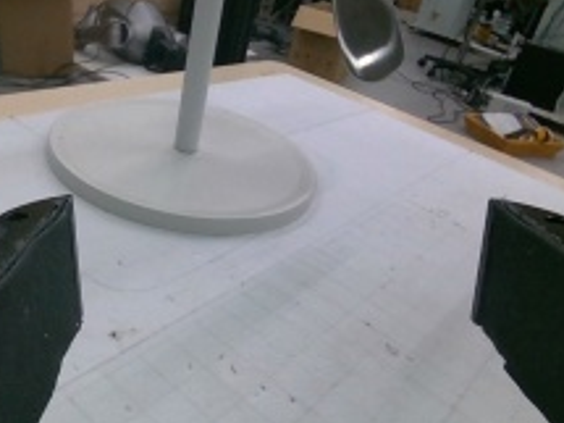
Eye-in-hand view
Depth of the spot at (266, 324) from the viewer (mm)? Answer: 306 mm.
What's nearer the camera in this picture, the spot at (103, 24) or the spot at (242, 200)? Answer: It's the spot at (242, 200).
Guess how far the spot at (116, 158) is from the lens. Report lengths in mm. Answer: About 400 mm from the camera.
